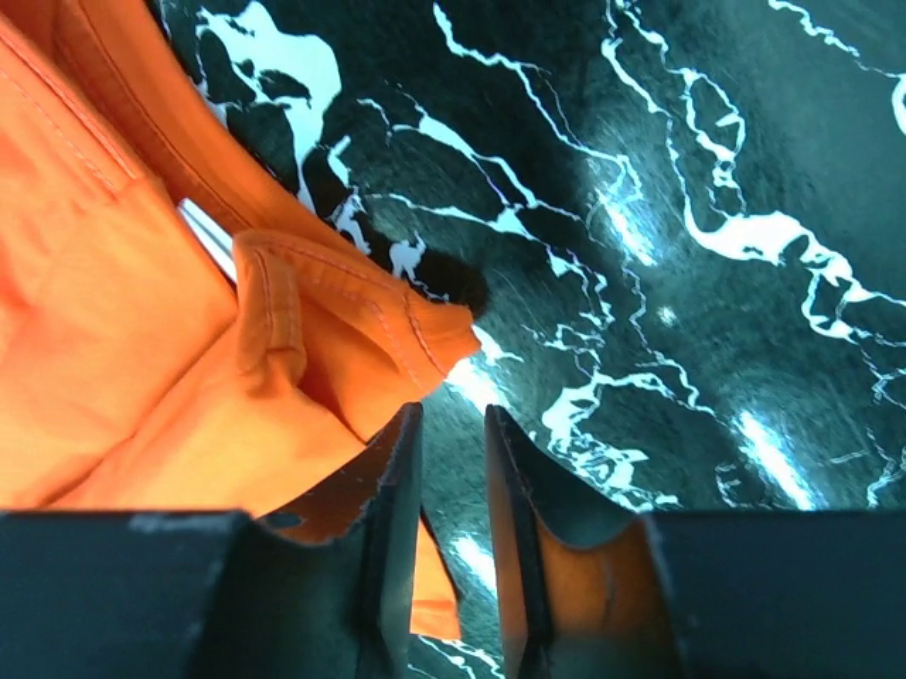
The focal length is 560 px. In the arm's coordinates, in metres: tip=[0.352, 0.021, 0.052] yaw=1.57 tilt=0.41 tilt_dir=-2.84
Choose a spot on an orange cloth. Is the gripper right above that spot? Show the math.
Orange cloth: pixel (159, 392)
Going straight down, the gripper lands at: (462, 375)
Offset right in the picture: about -0.109 m
Offset up in the picture: about -0.017 m
Picture right, in the arm's axes = (cos(yaw), sin(yaw)) = (cos(1.57), sin(1.57)) = (0.001, 1.000)
Picture up, in the arm's axes = (-sin(yaw), cos(yaw)) = (-1.000, 0.001)
Move = offset right * picture right + offset up * picture up = -0.109 * (0.001, 1.000) + (-0.017) * (-1.000, 0.001) = (0.017, -0.109) m
New position = tip + move = (0.352, 0.021) + (0.017, -0.109) = (0.369, -0.088) m
Length of the move = sqrt(0.017^2 + (-0.109)^2) = 0.110 m
Lined up (within 0.02 m)? 0.110 >= 0.02, so no
